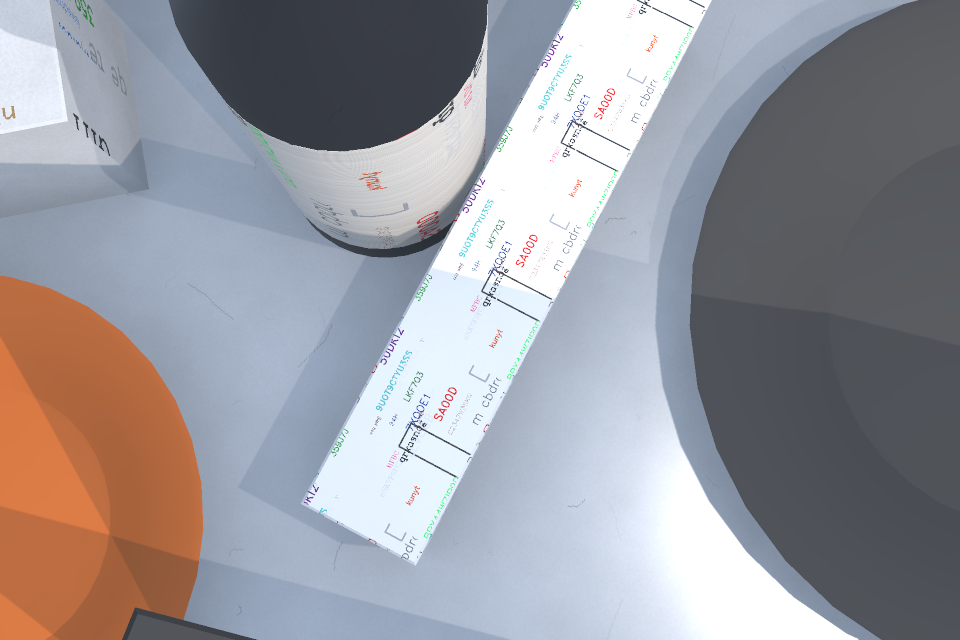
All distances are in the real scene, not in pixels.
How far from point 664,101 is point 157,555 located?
0.756 feet

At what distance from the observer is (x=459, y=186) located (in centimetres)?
31.2

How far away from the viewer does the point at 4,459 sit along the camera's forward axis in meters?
0.34

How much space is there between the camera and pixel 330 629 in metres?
0.34

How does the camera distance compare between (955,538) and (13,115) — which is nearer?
(13,115)

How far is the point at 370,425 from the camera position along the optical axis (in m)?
0.30

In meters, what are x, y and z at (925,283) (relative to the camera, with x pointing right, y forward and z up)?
(0.153, 0.351, 0.012)

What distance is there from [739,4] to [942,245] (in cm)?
11.1

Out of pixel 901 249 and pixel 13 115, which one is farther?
pixel 901 249

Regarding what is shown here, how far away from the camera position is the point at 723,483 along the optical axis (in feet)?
1.13

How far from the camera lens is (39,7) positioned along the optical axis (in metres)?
0.29

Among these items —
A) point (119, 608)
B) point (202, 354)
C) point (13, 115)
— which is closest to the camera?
point (13, 115)

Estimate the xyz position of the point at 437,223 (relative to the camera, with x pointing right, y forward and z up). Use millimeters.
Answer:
(-14, 330, 31)

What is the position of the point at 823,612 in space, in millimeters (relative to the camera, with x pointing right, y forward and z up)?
(114, 340, -97)

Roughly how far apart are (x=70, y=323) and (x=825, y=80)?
26.4cm

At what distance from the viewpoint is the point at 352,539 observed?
0.34 meters

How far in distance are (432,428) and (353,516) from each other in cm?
3.4

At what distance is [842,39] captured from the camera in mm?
349

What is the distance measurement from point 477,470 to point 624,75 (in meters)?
0.14

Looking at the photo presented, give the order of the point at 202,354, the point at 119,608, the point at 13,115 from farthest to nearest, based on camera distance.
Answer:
the point at 202,354 → the point at 119,608 → the point at 13,115

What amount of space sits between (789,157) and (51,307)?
250 millimetres

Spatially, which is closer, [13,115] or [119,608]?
[13,115]

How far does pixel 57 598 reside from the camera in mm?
336
